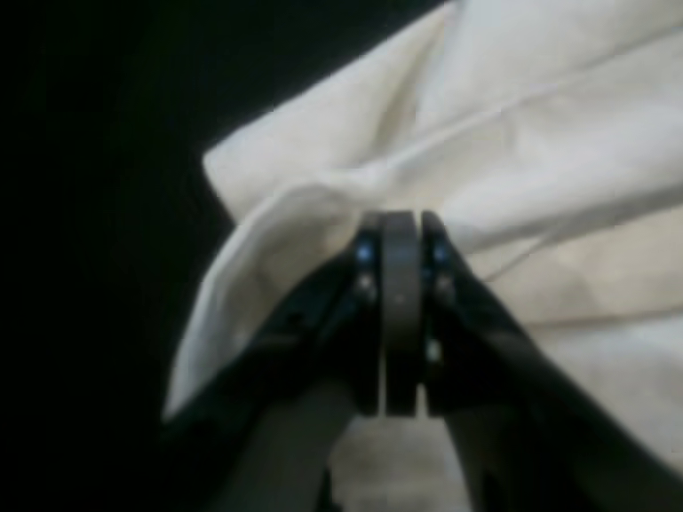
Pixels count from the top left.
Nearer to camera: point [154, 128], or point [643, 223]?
Comparing point [154, 128] with point [643, 223], the nearer to the camera is point [643, 223].
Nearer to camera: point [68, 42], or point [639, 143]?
Comparing point [68, 42] with point [639, 143], the nearer to the camera is point [639, 143].
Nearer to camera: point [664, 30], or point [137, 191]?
Comparing point [664, 30] with point [137, 191], the nearer to the camera is point [664, 30].
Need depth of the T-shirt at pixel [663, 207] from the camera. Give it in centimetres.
From where the picture was taken, the T-shirt at pixel [663, 207] is about 12.5 cm away.
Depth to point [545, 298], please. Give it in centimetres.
Looking through the camera, point [545, 298] is about 13.0 cm away.
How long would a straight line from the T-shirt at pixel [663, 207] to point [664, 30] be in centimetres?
From the T-shirt at pixel [663, 207] to point [664, 30] it is 4.9 cm.
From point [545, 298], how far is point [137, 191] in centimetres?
The distance from point [545, 298] to point [137, 191] is 15.0 cm.
